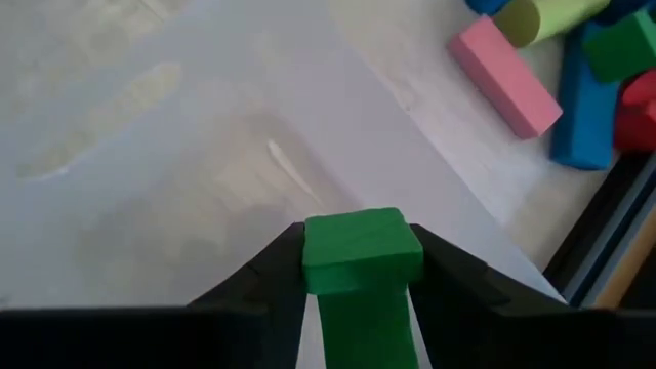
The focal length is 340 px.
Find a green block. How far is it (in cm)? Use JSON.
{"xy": [361, 254], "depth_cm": 8.0}
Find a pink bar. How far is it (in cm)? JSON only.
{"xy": [501, 75], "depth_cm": 19.2}
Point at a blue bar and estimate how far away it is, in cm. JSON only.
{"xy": [585, 92], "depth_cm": 20.3}
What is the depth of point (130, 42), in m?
0.17
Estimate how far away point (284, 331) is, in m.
0.07
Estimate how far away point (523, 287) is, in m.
0.06
